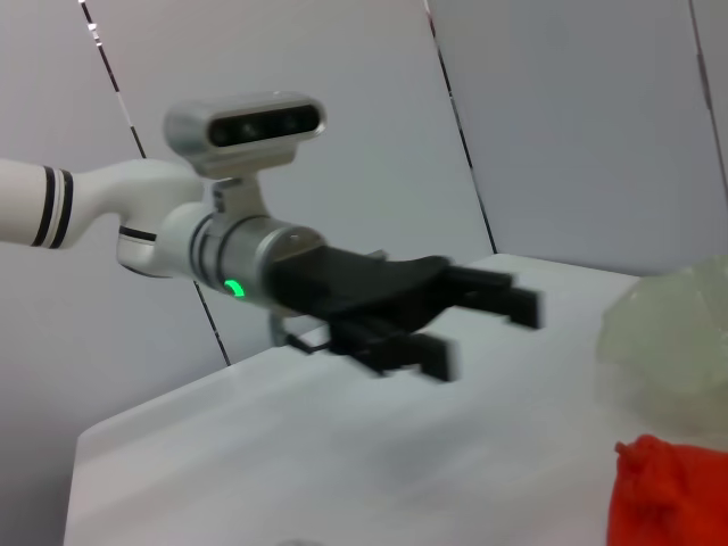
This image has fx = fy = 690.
Between the spot at (655, 65) and the spot at (386, 249), the more distant from the lens is the spot at (386, 249).
The estimated depth of the spot at (87, 462) from the camera is 719 mm.
The vector from the spot at (87, 462) to the spot at (386, 249) has a length of 448 mm.
The distance from the camera to the spot at (578, 269) is 808 mm.
By my estimate, the spot at (555, 274) is 817 mm from the camera.
Taking the spot at (562, 479) as the reference, the spot at (680, 131) is farther away by 173 mm.
